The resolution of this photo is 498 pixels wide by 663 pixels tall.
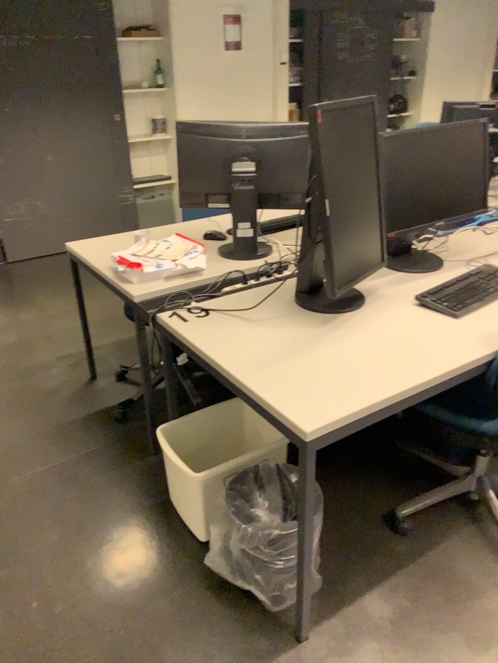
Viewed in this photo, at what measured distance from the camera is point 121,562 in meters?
1.81

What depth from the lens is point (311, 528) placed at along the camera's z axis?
5.30 ft

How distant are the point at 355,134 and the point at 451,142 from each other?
1.87 ft

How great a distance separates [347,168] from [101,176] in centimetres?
360

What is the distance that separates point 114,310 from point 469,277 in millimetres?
2339

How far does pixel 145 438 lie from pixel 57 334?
4.19ft

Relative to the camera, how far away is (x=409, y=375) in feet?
4.80

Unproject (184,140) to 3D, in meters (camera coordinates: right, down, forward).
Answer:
(-0.26, -0.76, 2.25)

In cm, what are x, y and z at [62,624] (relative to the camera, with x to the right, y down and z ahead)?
(-55, 88, 161)

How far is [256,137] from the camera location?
7.39 feet

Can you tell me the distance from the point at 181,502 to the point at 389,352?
86 cm

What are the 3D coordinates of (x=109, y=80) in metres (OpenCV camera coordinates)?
(-1.16, -2.04, 4.58)

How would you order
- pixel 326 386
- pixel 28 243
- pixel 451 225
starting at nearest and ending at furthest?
1. pixel 326 386
2. pixel 451 225
3. pixel 28 243

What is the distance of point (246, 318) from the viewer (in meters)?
1.79

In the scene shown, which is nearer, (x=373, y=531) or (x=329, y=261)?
(x=329, y=261)

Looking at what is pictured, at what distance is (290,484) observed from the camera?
1805 millimetres

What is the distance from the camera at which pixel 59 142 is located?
4469mm

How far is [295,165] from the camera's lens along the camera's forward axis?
231 cm

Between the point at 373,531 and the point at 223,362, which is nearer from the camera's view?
the point at 223,362

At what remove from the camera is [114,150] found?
16.0 ft

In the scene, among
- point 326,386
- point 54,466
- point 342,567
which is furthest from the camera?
point 54,466

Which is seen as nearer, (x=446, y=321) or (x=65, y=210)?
(x=446, y=321)

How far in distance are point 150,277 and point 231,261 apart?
0.38m
